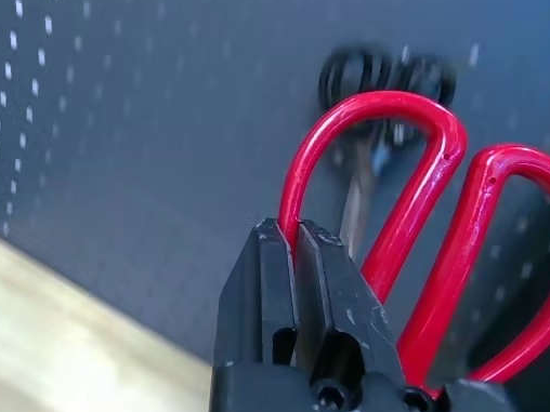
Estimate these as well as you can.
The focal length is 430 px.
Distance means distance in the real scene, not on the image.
Going straight from the spot at [501, 271] to the spot at [345, 13] covers 196 mm.
The spot at [94, 257] sits 372 mm from the camera.
From where the picture was taken, the spot at [345, 13] is about 243 mm away.
The distance from the camera to the spot at [206, 282] is 354 mm.
